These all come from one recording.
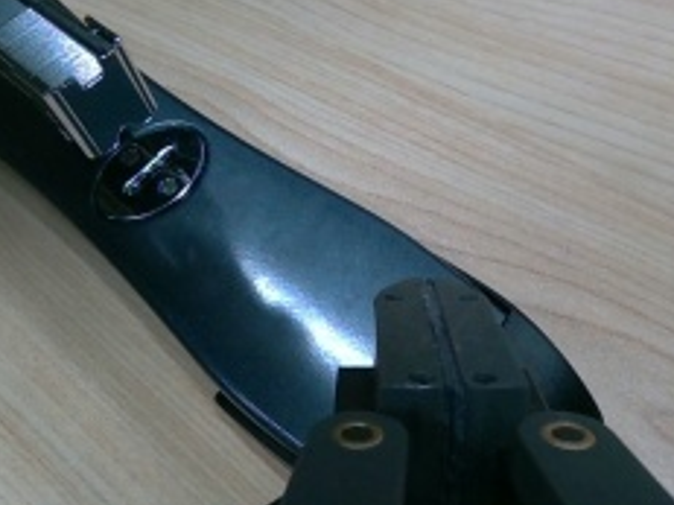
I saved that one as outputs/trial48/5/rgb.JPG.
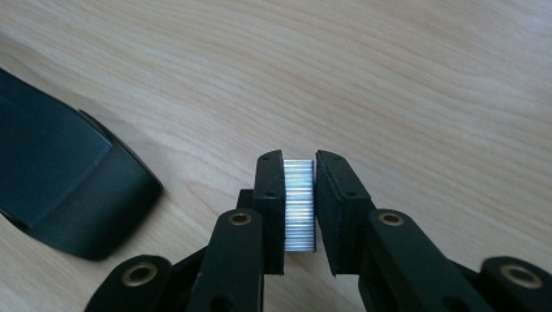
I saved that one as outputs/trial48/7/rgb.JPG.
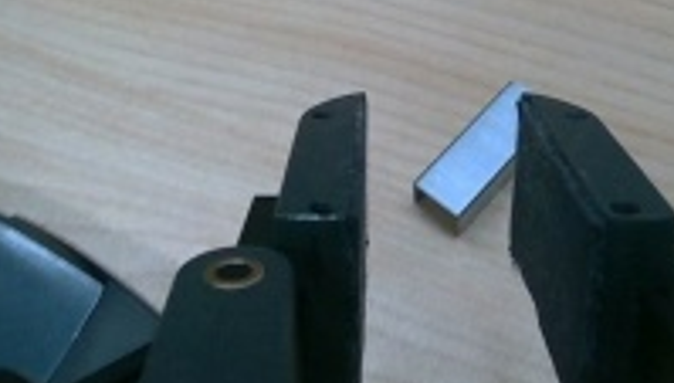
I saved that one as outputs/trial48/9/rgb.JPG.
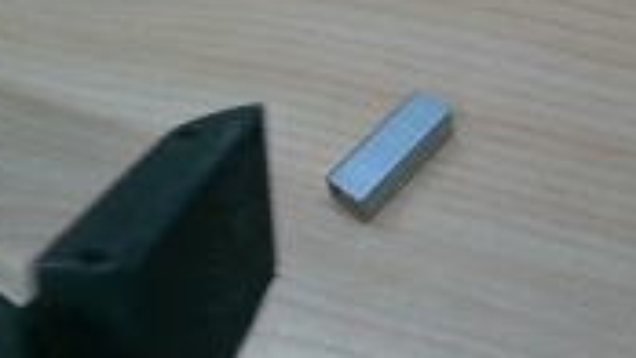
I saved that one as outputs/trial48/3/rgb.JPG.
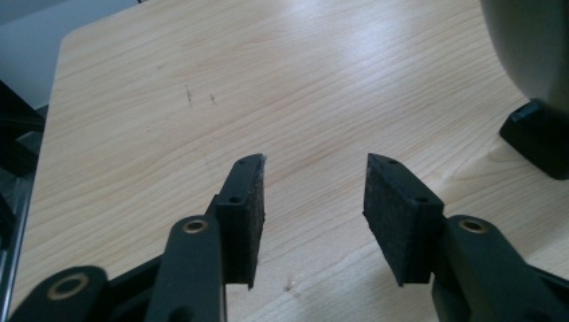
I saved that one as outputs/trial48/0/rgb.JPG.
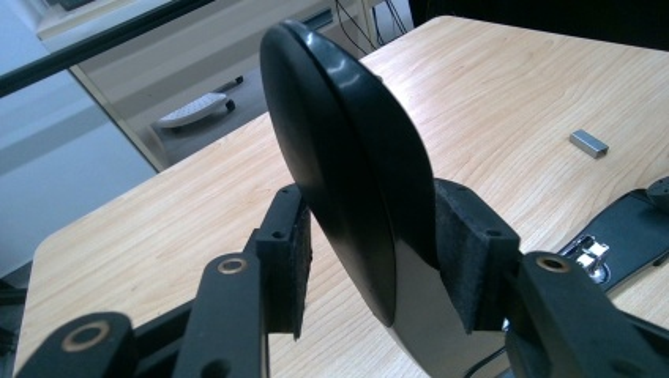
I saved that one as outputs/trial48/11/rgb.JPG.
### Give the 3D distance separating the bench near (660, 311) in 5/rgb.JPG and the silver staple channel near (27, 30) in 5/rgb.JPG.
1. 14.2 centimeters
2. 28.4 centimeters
1

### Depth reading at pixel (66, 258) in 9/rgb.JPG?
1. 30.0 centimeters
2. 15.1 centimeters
2

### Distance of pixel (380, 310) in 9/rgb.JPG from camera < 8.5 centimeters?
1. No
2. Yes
1

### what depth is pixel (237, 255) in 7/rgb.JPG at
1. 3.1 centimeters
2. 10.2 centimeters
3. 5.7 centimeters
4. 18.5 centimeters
3

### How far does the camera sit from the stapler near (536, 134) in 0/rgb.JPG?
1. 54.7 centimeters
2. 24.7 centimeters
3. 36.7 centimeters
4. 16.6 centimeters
4

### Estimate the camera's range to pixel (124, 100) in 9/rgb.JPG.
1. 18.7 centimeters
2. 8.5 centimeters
1

